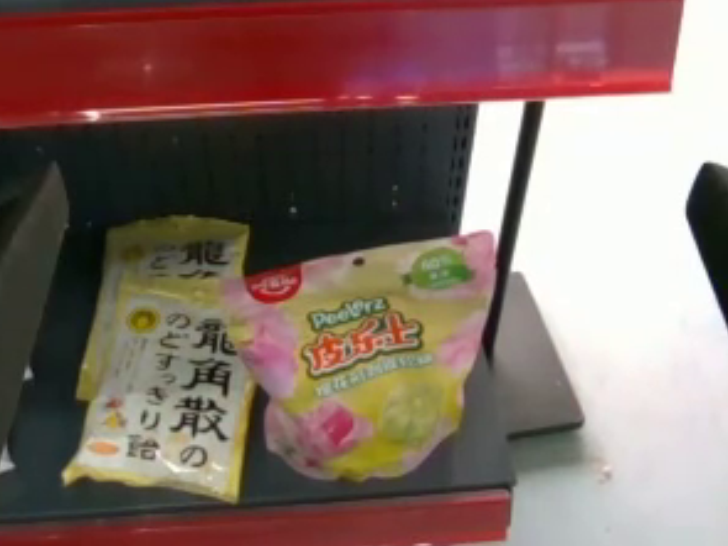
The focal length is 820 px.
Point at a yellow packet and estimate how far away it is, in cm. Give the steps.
Pixel: (169, 408)
Opposite edges: (103, 379), (250, 397)
Span in pixels = sqrt((250 - 103)**2 + (397 - 379)**2) = 148 px
Physical span ~ 11.9 cm
Distance from the camera = focal length * physical span / span in pixels = 820 * 11.9 / 148 = 65.9 cm
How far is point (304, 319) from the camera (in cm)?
52.7
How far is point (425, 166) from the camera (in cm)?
79.5
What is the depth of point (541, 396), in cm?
128.8
